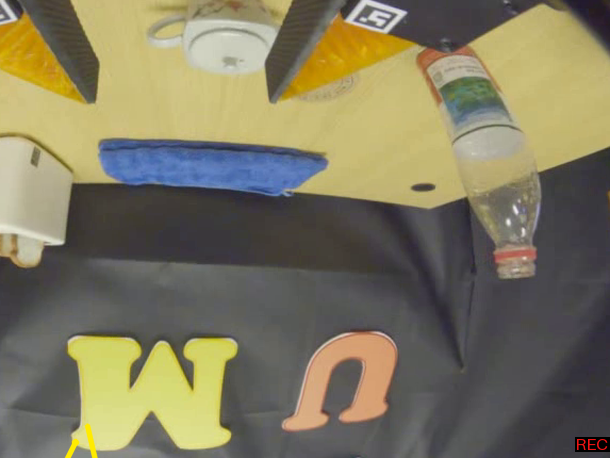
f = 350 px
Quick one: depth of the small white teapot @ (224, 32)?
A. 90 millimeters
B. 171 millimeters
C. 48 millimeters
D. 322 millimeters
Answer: B
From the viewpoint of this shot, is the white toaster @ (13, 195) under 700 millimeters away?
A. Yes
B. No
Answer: A
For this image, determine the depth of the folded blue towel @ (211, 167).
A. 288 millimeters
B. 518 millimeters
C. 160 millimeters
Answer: B
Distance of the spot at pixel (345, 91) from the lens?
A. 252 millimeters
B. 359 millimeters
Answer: B
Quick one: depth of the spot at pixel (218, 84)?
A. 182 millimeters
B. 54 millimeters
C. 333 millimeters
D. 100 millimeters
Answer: C
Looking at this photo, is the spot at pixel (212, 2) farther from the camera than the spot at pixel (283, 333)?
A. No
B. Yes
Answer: A
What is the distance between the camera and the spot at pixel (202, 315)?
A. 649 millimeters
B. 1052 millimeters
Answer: A
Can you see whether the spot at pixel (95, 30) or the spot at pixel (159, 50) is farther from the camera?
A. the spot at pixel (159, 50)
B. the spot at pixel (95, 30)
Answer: A
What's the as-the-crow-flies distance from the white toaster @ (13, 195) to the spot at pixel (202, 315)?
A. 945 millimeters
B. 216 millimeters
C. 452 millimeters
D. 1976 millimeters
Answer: C
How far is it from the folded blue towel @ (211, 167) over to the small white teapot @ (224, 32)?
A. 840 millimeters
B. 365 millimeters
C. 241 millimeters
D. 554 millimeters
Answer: B
